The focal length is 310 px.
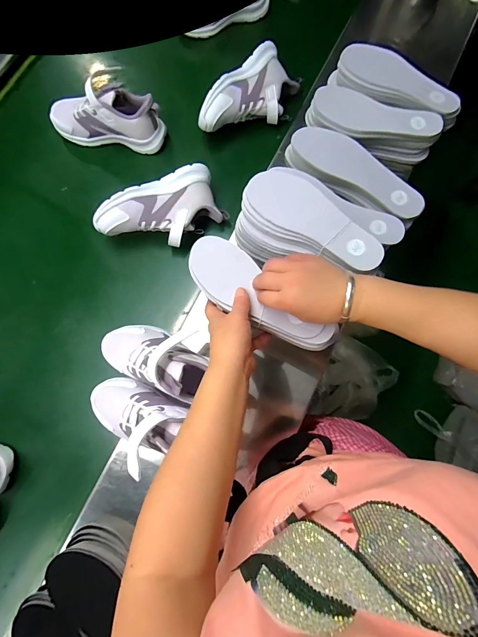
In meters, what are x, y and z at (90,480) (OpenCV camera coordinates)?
(-0.243, 0.265, 0.502)

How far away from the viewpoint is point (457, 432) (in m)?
1.04

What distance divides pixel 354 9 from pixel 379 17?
0.09 meters

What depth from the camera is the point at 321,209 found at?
394 millimetres

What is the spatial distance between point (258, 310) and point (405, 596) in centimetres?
27.7

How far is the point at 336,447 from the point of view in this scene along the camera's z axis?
400 mm

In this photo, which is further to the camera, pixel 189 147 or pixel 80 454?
pixel 189 147

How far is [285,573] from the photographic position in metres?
0.18

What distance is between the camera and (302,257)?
32.0 centimetres

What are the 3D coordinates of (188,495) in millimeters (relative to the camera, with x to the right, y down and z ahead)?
(-42, 147, 255)

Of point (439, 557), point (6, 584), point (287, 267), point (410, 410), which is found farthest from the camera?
point (410, 410)

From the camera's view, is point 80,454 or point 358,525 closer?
point 358,525

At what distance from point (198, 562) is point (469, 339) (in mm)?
301

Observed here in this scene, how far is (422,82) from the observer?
1.740ft

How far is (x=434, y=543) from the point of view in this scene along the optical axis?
17.0cm

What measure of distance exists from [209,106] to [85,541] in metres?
0.70

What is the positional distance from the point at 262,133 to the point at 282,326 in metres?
0.44

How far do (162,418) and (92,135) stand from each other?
20.64 inches

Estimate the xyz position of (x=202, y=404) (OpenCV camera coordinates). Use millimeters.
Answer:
(-35, 83, 296)

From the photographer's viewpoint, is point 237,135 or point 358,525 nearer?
point 358,525

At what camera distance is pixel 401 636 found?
137 millimetres

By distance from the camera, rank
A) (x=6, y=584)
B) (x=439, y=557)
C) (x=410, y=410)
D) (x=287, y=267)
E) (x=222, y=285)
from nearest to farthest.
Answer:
1. (x=439, y=557)
2. (x=287, y=267)
3. (x=222, y=285)
4. (x=6, y=584)
5. (x=410, y=410)

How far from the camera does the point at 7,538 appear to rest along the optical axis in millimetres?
467
